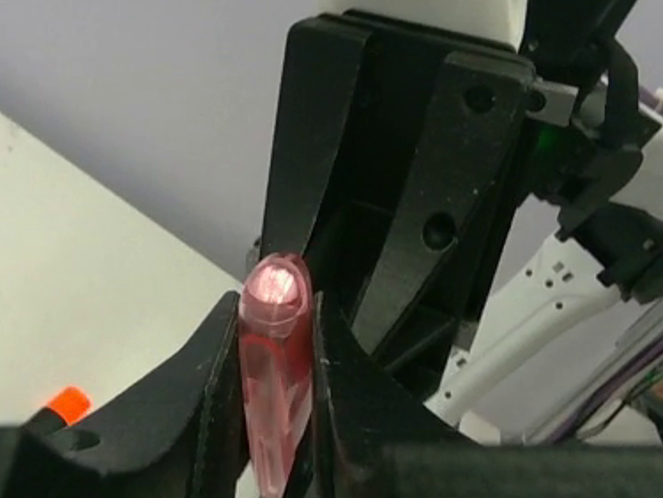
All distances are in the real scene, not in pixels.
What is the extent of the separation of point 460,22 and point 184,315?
616 mm

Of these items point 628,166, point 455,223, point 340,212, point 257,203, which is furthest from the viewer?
point 257,203

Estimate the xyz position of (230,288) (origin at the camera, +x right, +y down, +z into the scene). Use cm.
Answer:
(-12.2, 4.8, 83.7)

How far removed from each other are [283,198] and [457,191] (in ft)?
0.145

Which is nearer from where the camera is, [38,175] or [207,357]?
[207,357]

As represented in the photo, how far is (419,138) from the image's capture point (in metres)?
0.181

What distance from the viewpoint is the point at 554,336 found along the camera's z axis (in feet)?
1.757

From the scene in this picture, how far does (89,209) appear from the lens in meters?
0.787

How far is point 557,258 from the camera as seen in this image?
0.532 m

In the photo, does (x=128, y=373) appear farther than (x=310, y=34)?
Yes

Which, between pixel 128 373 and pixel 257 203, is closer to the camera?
pixel 128 373

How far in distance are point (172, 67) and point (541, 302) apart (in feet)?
1.674

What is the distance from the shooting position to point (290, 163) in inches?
7.00

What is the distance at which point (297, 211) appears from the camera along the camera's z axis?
0.177m

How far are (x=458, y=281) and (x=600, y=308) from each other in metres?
0.372

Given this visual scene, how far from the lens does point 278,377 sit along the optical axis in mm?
132

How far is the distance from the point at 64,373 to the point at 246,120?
36.4 cm

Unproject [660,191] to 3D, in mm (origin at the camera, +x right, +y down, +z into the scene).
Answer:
(206, -36, 435)

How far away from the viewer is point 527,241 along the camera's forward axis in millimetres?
758

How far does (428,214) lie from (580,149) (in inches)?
5.80

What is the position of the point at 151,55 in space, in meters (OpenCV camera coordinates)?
(-0.214, -0.230, 0.803)

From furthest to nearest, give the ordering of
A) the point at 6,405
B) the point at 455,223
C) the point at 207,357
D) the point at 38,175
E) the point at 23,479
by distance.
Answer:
the point at 38,175 > the point at 6,405 > the point at 455,223 > the point at 207,357 > the point at 23,479

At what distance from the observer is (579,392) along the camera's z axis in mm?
844
